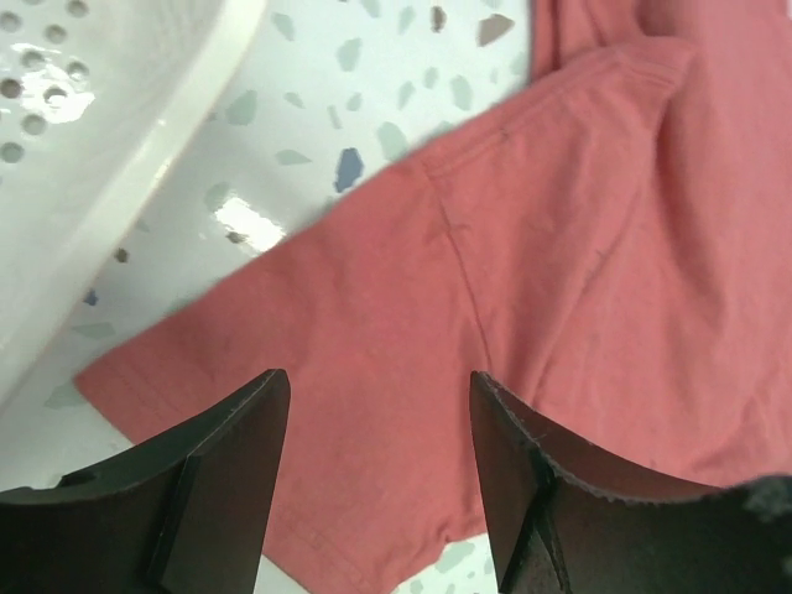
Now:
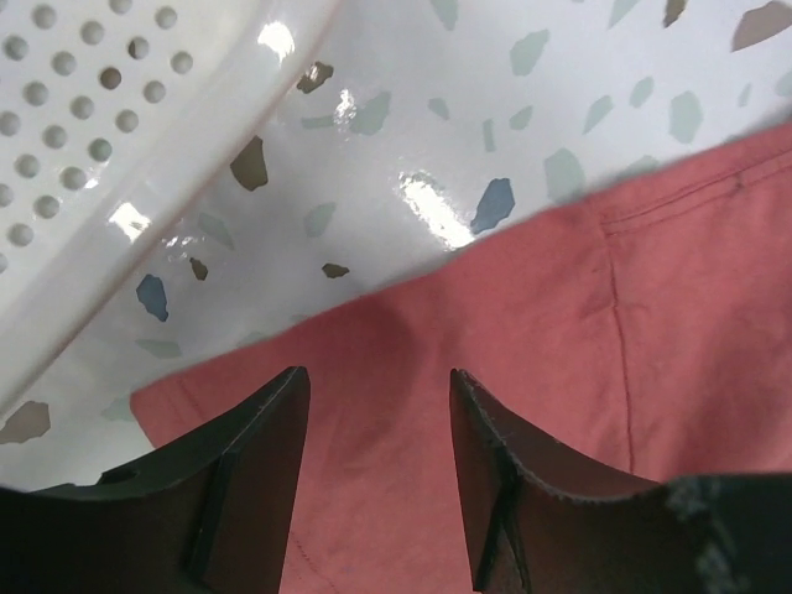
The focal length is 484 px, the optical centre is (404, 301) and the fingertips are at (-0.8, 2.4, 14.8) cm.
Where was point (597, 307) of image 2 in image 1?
[436, 233]
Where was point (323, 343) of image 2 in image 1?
[239, 297]
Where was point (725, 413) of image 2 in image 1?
[534, 290]
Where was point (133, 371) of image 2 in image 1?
[71, 357]
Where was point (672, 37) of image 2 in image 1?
[441, 39]
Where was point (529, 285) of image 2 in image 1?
[386, 224]
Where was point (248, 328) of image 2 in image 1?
[171, 297]
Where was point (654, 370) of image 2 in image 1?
[483, 272]
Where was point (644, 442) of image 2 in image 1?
[489, 326]
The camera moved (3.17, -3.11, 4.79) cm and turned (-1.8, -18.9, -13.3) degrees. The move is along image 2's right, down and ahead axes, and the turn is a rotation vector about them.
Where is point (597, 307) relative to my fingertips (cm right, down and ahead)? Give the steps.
Same point in image 1: (436, 233)
Lens distortion: small
Corrected for the turn = (436, 233) rotated by (1.8, 18.9, 13.3) degrees = (624, 241)
Disparity in y = 241 - 307 = -66 px
Pixels from centre = 241 - 301 = -60 px
Depth = (focal length · move down - pixels from centre · move ahead) / disparity = (484 · (-3.11) - (-60) · 4.79) / (-66) = (-1505.24 - (-287.4)) / (-66) = -1217.84 / (-66) = 18.5 cm
Right of the camera = (x - centre x) · depth / focal length = (597 - 404) · 18.5 / 484 = 7.4 cm
Down from the camera = (y - centre y) · depth / focal length = (307 - 301) · 18.5 / 484 = 0.2 cm
Offset = (right, down, depth) - fingertips = (7.4, 0.2, 18.5) - (-0.8, 2.4, 14.8) = (8.2, -2.2, 3.7) cm
Between the fingers? no
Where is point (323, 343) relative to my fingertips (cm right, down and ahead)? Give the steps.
Same point in image 1: (239, 297)
Lens distortion: small
Corrected for the turn = (239, 297) rotated by (1.8, 18.9, 13.3) degrees = (410, 264)
Disparity in x = 410 - 323 = 87 px
Pixels from centre = 410 - 404 = 6 px
Depth = (focal length · move right - pixels from centre · move ahead) / disparity = (484 · 3.17 - 6 · 4.79) / 87 = (1534.28 - 28.74) / 87 = 1505.54 / 87 = 17.3 cm
Right of the camera = (x - centre x) · depth / focal length = (323 - 404) · 17.3 / 484 = -2.9 cm
Down from the camera = (y - centre y) · depth / focal length = (343 - 301) · 17.3 / 484 = 1.5 cm
Offset = (right, down, depth) - fingertips = (-2.9, 1.5, 17.3) - (-0.8, 2.4, 14.8) = (-2.1, -0.9, 2.5) cm
Between the fingers? no
